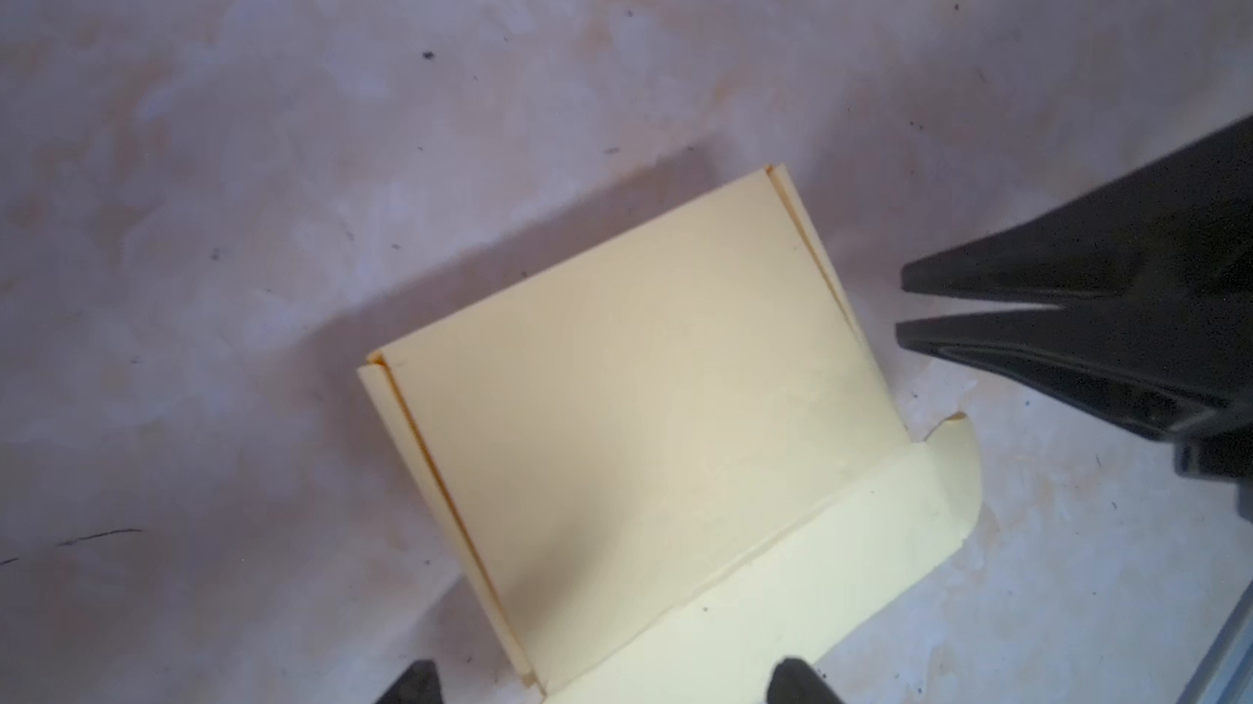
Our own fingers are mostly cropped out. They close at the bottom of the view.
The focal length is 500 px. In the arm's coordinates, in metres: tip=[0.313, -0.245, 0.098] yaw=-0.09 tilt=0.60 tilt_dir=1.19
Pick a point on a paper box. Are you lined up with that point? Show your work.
Paper box: at (688, 499)
Where the gripper would land if lowered vertically: (569, 618)
Gap right in the picture ≈ 0.036 m
Gap up in the picture ≈ 0.030 m
Picture right, in the arm's axes = (cos(yaw), sin(yaw)) = (cos(-0.09), sin(-0.09)) = (0.996, -0.090)
Picture up, in the arm's axes = (-sin(yaw), cos(yaw)) = (0.090, 0.996)
Move = gap right × picture right + gap up × picture up = 0.036 × (0.996, -0.090) + 0.030 × (0.090, 0.996) = (0.039, 0.027) m
Goal = tip + move = (0.313, -0.245) + (0.039, 0.027) = (0.352, -0.218) m
Distance to move = √(0.039² + 0.027²) = 0.047 m
Lined up (within 0.02 m)? 0.047 ≥ 0.02, so no
